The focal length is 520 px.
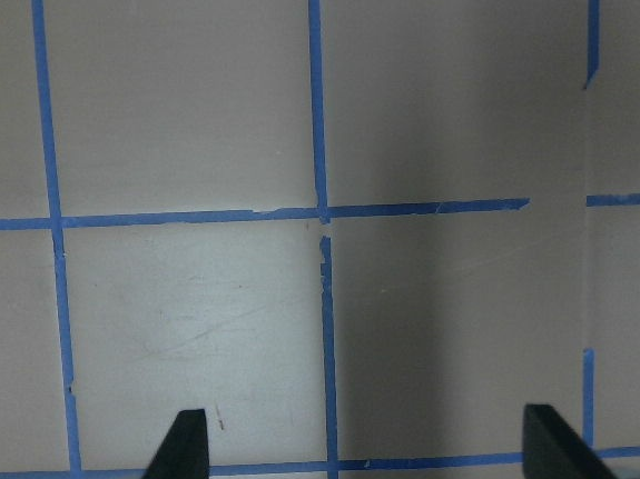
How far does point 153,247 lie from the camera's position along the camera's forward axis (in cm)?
46.6

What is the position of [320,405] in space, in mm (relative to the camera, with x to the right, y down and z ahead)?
(0, 154, 482)

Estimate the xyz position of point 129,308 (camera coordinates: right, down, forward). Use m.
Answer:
(-0.173, 0.063, 0.472)

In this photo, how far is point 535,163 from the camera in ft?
1.506

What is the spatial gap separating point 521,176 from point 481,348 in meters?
0.161

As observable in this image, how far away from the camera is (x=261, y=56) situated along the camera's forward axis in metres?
0.449

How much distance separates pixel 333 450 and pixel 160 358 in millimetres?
182

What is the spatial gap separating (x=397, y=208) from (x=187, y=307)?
0.211 m

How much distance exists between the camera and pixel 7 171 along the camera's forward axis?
458 millimetres

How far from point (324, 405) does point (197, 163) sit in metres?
0.250

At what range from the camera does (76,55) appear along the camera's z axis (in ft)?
1.470

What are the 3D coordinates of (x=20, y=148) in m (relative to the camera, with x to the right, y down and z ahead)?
(-0.265, -0.081, 0.456)

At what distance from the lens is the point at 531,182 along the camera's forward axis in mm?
461

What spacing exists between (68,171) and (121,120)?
0.066 m

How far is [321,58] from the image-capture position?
44.9 cm

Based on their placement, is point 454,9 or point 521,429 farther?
point 521,429

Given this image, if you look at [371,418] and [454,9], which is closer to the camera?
[454,9]

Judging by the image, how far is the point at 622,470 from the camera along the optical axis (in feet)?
1.603

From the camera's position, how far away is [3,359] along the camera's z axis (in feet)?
1.563

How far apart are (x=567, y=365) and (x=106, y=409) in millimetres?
429
